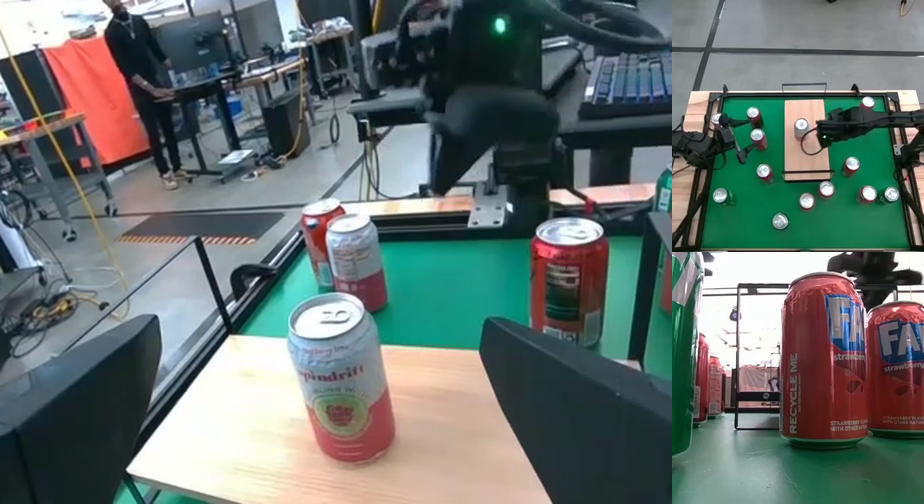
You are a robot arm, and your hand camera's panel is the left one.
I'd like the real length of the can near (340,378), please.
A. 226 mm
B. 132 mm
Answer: B
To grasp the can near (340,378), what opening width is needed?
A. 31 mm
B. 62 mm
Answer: B
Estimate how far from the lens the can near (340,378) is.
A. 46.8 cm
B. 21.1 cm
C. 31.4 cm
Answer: C
